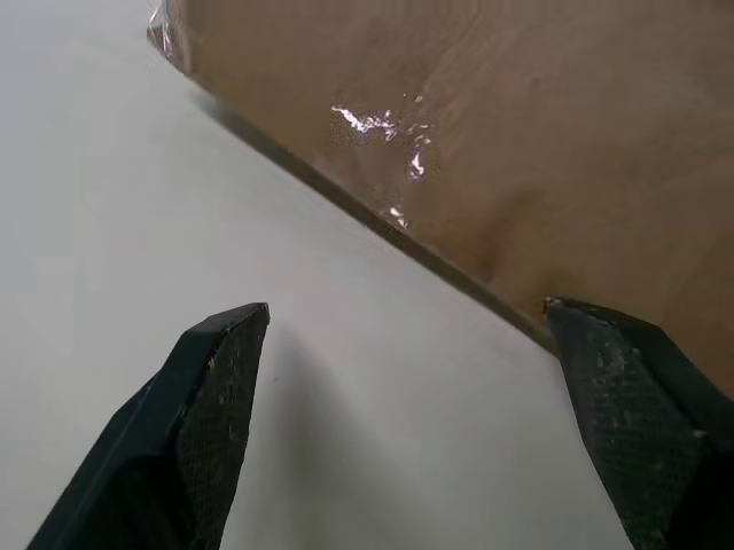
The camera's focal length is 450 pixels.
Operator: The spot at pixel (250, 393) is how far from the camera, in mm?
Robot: 88 millimeters
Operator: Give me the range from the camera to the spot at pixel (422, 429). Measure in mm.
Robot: 109 millimeters
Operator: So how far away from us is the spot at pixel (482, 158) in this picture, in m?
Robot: 0.103 meters
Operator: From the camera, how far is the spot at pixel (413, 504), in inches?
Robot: 3.9 inches
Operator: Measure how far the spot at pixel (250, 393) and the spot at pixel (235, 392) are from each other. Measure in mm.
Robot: 9 millimeters
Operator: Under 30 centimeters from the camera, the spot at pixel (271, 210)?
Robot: Yes
